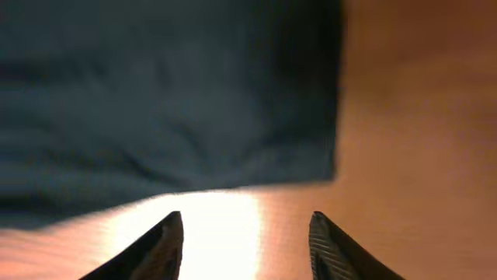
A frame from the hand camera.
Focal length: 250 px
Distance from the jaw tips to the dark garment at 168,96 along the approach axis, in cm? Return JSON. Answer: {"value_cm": 9.2}
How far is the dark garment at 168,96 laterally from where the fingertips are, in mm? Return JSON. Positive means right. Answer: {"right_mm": -53}
